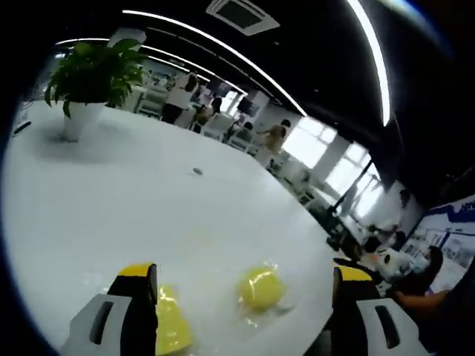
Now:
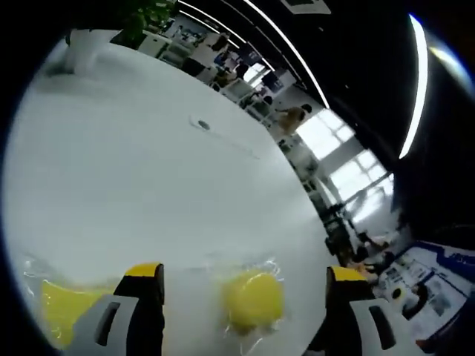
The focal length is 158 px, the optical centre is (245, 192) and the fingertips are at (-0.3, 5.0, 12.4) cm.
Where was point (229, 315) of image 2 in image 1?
[242, 304]
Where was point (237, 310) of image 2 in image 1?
[249, 299]
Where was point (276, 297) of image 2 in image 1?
[283, 287]
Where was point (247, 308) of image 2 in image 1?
[258, 297]
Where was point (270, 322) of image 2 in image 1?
[281, 306]
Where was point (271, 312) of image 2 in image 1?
[280, 298]
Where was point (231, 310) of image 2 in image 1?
[243, 300]
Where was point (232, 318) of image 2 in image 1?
[245, 306]
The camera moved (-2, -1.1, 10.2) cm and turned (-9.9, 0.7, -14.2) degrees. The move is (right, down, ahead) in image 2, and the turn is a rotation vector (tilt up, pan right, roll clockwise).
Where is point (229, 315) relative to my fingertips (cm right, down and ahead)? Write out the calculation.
In image 1: (242, 304)
Lens distortion: too large to triangulate
Depth by eye ~ 13.8 cm
Right of the camera ~ -1.8 cm
Down from the camera ~ 13.9 cm
From the fingertips = (right, down, depth) - fingertips = (-1.8, 13.9, 13.8) - (-0.3, 5.0, 12.4) = (-1.5, 8.9, 1.4) cm
Between the fingers? no
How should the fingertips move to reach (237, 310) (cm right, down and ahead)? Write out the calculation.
In image 1: (249, 299)
Lens distortion: too large to triangulate
Depth by eye ~ 13.3 cm
Right of the camera ~ -0.8 cm
Down from the camera ~ 12.5 cm
From the fingertips = (right, down, depth) - fingertips = (-0.8, 12.5, 13.3) - (-0.3, 5.0, 12.4) = (-0.5, 7.5, 0.9) cm
Between the fingers? no
